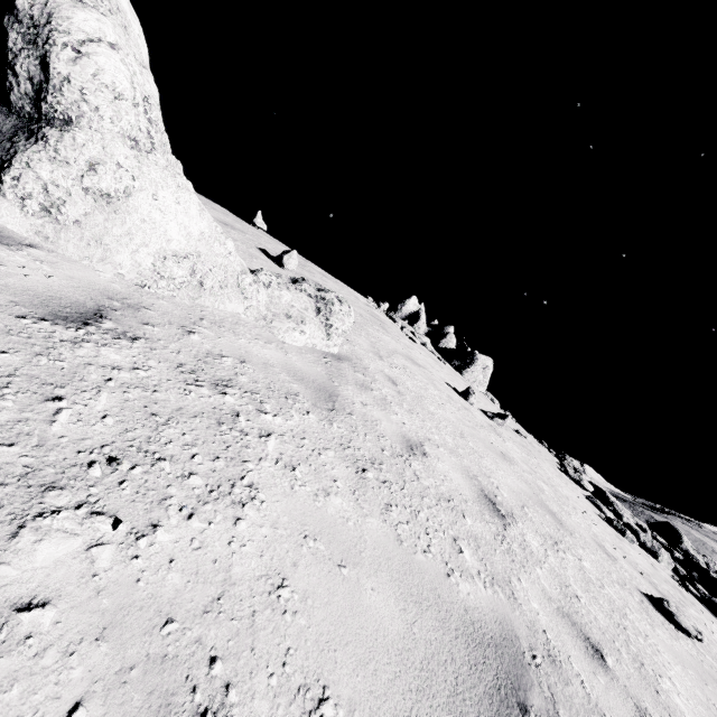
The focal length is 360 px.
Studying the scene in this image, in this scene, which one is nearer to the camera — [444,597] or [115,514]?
[115,514]

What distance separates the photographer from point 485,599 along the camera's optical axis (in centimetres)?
225

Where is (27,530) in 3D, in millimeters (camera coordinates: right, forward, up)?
(-1015, 1099, -527)

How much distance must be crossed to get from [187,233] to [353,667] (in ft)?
12.5

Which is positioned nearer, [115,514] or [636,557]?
[115,514]

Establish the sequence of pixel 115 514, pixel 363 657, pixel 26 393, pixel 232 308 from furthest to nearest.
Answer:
1. pixel 232 308
2. pixel 26 393
3. pixel 363 657
4. pixel 115 514

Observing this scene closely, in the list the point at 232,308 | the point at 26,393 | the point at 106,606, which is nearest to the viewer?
the point at 106,606

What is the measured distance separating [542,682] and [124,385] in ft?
9.02

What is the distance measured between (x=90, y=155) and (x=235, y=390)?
2.35 meters

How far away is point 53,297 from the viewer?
2.35m

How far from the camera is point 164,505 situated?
145 cm

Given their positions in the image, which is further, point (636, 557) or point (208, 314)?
point (636, 557)

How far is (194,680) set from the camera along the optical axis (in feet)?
3.31

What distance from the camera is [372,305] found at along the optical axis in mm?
20500

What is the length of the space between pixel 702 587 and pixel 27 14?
15422 mm

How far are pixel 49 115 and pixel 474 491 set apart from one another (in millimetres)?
5248

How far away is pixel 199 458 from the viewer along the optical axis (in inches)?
71.3

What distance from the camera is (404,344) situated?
13414 mm

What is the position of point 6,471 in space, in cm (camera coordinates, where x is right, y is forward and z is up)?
(-120, 122, -38)

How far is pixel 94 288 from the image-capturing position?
110 inches

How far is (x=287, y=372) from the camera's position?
3.70 metres

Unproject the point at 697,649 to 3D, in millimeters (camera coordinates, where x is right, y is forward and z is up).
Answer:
(3936, 4164, -3377)

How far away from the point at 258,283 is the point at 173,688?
4.23 metres
